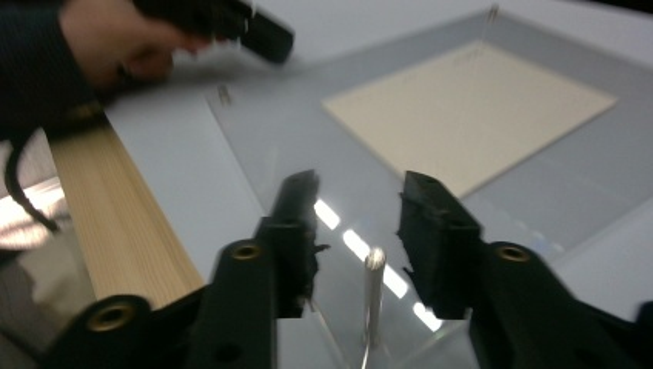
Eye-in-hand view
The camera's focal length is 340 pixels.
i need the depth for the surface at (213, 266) 7.0 inches.
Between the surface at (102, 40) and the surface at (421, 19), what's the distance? 12.3 inches.
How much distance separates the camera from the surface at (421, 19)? 14.8 inches.
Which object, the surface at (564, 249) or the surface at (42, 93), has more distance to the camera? The surface at (42, 93).
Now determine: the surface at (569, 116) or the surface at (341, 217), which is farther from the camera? The surface at (569, 116).
